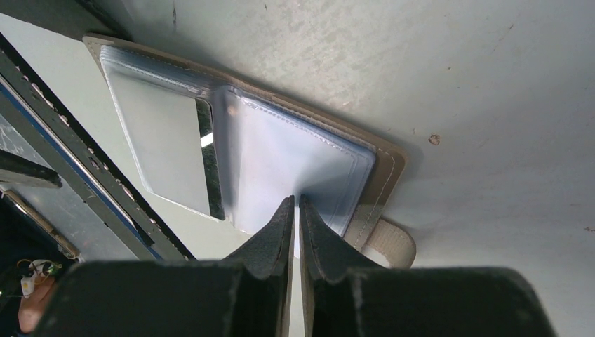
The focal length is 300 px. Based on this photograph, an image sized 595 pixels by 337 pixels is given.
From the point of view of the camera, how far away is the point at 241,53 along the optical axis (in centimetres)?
12.2

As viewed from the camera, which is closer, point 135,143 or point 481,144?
point 481,144

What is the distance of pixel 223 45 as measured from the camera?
0.408ft

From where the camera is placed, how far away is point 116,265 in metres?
0.033

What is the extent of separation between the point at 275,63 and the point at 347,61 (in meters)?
0.030

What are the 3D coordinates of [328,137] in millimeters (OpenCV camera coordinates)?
(11, -12, 118)

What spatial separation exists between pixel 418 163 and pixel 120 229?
34.4 cm

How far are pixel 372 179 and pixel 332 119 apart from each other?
2.9 centimetres

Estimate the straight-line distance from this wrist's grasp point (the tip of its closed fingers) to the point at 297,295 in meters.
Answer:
0.112

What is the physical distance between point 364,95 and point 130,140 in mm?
133

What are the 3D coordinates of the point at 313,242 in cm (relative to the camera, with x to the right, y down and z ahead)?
(0.4, 2.2, 8.9)

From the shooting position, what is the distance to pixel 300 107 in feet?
0.391

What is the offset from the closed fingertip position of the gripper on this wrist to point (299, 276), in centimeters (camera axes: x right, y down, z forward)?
(0.1, 5.9, 6.1)

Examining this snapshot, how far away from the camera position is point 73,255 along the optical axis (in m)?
0.580

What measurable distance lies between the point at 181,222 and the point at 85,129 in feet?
0.348

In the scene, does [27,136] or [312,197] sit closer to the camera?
[312,197]

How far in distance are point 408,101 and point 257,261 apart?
7.0cm

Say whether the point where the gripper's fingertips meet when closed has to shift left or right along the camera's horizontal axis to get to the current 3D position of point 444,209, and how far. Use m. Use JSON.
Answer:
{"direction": "right", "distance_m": 0.058}

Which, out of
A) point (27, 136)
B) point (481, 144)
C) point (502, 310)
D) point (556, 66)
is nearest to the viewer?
point (502, 310)

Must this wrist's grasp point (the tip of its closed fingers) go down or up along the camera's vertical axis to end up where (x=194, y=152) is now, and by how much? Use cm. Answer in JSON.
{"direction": "up", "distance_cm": 2.5}

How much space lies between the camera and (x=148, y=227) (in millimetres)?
299

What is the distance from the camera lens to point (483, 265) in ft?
0.410

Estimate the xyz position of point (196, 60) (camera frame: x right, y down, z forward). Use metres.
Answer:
(-0.047, -0.049, 0.136)

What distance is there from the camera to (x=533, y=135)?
0.289 ft

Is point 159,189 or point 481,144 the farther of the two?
point 159,189

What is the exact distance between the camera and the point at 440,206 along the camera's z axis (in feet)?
0.388

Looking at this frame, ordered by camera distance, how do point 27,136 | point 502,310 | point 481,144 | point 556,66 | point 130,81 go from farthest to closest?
point 27,136, point 130,81, point 481,144, point 556,66, point 502,310
